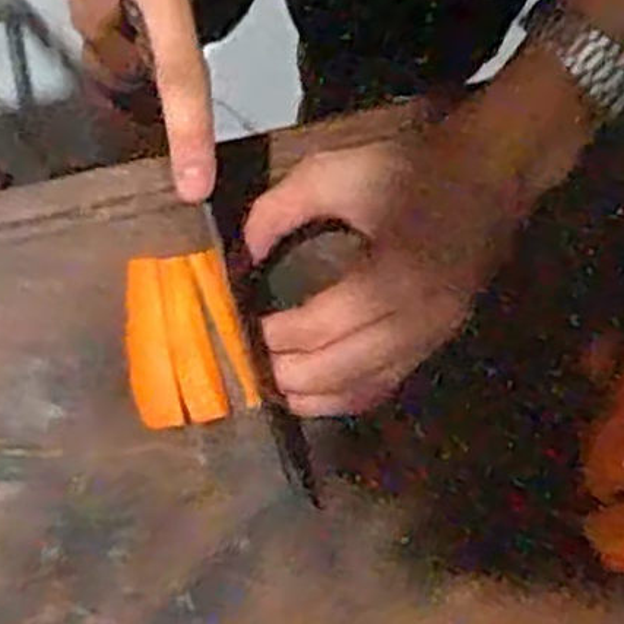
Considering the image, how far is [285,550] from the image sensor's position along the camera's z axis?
463 millimetres

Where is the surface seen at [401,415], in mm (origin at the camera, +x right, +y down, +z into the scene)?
(38, 44, 467)

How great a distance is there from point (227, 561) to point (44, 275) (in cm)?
15.4

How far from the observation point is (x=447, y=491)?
471 mm

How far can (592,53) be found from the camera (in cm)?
44.4

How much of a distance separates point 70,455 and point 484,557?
18.5 centimetres

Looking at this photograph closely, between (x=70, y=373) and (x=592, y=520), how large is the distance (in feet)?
0.779

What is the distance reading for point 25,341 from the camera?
48.2 centimetres

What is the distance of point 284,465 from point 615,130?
0.199 meters

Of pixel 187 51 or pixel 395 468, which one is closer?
pixel 187 51

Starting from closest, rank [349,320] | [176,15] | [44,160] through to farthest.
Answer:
[176,15]
[349,320]
[44,160]

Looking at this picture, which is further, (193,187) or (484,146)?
(484,146)

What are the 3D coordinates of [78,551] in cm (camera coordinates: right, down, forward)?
(-10.1, 10.3, 45.8)

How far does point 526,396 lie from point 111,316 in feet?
0.616

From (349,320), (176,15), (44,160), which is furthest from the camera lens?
(44,160)

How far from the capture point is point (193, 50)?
1.253 ft

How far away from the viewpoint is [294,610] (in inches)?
18.16

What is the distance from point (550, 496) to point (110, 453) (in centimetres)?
19.2

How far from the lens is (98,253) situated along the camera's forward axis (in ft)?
1.610

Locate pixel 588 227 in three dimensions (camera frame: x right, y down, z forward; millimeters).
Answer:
(117, -36, 466)

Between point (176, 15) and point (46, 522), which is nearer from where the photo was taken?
point (176, 15)

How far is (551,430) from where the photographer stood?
0.474 metres

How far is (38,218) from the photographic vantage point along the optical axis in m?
0.490
